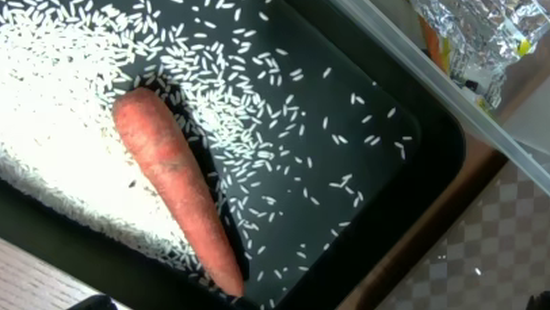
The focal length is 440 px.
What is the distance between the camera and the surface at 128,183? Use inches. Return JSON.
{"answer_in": 10.3}
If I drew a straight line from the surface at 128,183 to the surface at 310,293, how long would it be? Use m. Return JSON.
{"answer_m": 0.131}
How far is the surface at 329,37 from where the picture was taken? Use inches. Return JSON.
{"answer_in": 9.6}
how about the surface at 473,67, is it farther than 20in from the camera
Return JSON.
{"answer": false}
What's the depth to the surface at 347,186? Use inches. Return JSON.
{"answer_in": 10.7}
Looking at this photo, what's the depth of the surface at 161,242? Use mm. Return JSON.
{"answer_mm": 272}
